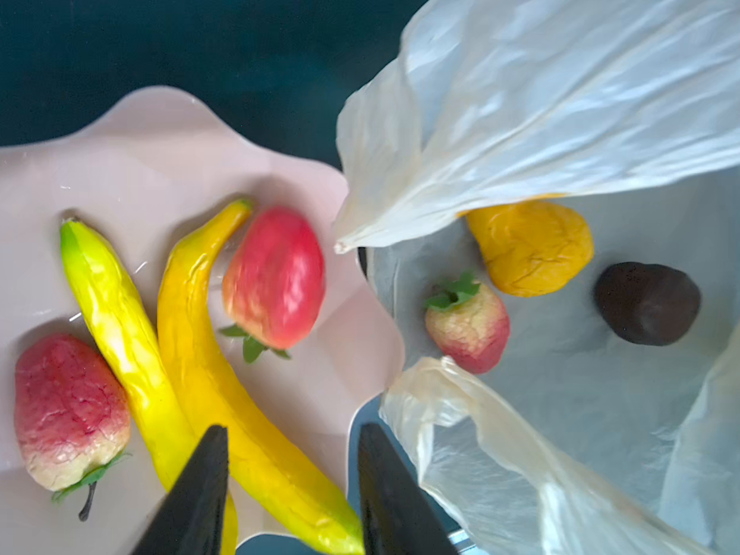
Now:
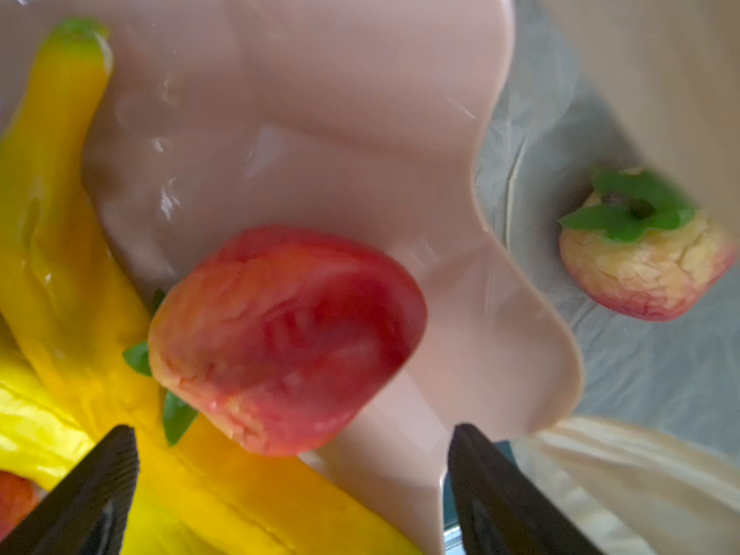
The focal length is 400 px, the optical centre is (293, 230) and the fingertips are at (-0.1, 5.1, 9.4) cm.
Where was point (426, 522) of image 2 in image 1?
[340, 462]
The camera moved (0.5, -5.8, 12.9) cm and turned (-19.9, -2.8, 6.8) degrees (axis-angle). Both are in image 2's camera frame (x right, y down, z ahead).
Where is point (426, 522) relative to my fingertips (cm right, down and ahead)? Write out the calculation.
Match in image 1: (340, 462)
Lens distortion: small
Corrected for the turn = (340, 462) rotated by (19.9, 2.8, -6.8) degrees = (370, 296)
Disparity in y = 296 - 522 = -226 px
Pixels from centre = 296 - 230 = 66 px
Depth = (focal length · move down - pixels from centre · move ahead) / disparity = (400 · (-5.8) - 66 · 12.9) / (-226) = (-2320 - 851.4) / (-226) = -3171.4 / (-226) = 14.0 cm
Right of the camera ≈ 4.7 cm
Down from the camera ≈ 9.6 cm
Offset = (right, down, depth) - fingertips = (4.7, 9.6, 14.0) - (-0.1, 5.1, 9.4) = (4.8, 4.5, 4.6) cm
Between the fingers? no
